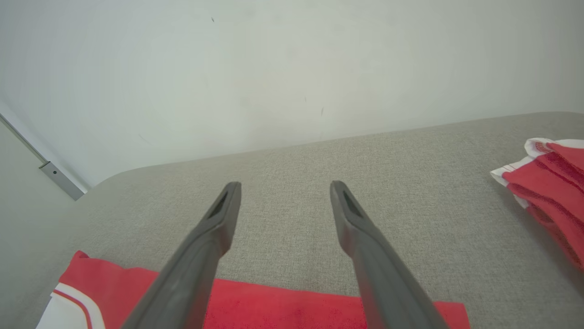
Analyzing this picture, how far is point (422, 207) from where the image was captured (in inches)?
9.18

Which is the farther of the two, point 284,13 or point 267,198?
point 284,13

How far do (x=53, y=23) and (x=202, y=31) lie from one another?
419 mm

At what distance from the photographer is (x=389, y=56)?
0.430m

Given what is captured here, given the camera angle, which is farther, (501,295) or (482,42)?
(482,42)

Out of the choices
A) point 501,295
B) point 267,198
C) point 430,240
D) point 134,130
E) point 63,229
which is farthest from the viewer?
point 134,130

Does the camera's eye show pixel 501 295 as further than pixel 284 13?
No

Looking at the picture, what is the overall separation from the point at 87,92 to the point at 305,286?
31.75 inches

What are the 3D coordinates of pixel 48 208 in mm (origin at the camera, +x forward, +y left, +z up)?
(753, 862, -159)

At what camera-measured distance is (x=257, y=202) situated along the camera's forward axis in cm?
30.6

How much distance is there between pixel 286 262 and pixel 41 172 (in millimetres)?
1026

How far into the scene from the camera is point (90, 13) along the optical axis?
0.488 metres

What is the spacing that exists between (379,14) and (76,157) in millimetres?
1102

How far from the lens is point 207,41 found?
47.9cm

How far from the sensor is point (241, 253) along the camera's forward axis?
0.246m

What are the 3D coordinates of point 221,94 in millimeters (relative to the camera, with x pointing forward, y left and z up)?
(548, 172, 169)

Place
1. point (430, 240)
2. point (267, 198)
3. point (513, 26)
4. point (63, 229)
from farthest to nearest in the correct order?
point (63, 229)
point (513, 26)
point (267, 198)
point (430, 240)

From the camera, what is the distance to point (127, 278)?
247mm

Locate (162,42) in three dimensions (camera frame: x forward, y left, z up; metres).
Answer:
(0.498, 0.292, 0.274)

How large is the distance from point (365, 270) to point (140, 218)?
38.8cm

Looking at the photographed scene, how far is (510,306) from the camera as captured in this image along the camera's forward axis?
0.150 m

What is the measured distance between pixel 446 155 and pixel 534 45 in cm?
30.5

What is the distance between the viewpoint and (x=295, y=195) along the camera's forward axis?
0.975 feet
